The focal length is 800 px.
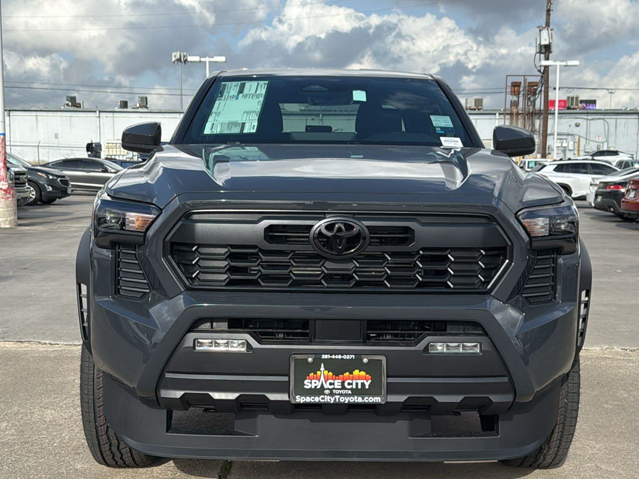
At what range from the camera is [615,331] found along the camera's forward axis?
612 centimetres

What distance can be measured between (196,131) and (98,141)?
5127cm

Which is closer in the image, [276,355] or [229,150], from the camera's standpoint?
[276,355]

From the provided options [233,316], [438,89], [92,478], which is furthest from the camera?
[438,89]

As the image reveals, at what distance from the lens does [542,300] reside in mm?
2764

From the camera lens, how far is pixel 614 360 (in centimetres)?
524

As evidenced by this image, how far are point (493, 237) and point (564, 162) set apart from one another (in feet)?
77.9

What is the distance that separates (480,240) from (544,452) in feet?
3.47

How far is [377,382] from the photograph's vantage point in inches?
103

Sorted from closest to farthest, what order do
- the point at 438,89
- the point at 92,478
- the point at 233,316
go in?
the point at 233,316, the point at 92,478, the point at 438,89

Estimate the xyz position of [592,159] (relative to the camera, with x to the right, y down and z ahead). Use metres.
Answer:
(8.60, -2.52, 25.21)

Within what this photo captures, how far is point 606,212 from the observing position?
2173 cm

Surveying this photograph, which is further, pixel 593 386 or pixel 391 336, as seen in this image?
pixel 593 386

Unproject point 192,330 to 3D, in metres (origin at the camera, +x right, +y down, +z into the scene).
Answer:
(-0.41, 0.30, 2.60)

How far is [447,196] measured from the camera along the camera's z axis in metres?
2.74

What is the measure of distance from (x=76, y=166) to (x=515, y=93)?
115ft

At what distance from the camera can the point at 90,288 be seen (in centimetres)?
283

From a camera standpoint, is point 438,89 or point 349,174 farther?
point 438,89

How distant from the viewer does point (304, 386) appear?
103 inches

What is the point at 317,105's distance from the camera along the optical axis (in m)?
4.24

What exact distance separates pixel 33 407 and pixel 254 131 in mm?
1829

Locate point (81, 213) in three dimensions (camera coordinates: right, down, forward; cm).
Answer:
(-585, -64, 1947)

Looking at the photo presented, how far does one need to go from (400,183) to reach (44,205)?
842 inches
